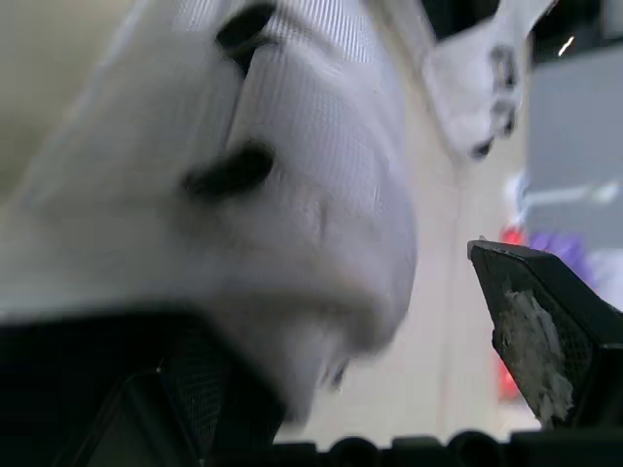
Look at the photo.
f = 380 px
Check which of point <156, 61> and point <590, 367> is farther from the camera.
point <156, 61>
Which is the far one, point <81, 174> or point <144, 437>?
point <81, 174>
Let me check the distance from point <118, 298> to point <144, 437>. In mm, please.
roughly 27 mm
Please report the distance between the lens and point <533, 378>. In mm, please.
roughly 74 mm
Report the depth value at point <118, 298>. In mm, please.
roughly 77 mm
